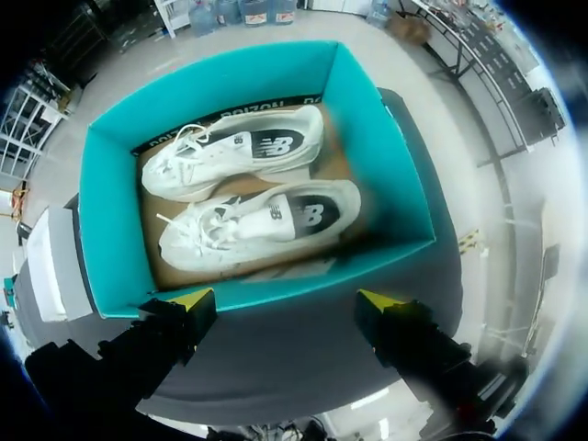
Find the distance between the spot at pixel x=220, y=318 and the camera.
1: 20.5 inches
2: 11.5 inches
2: 11.5 inches
If I'm looking through this camera, how far away is the spot at pixel x=201, y=322?
1: 3.4 inches
2: 2.1 inches
1: 3.4 inches
camera to the spot at pixel x=259, y=368 distance pls
1: 11.3 inches
2: 5.9 inches
3: 1.6 inches
4: 3.0 inches
1: 11.3 inches
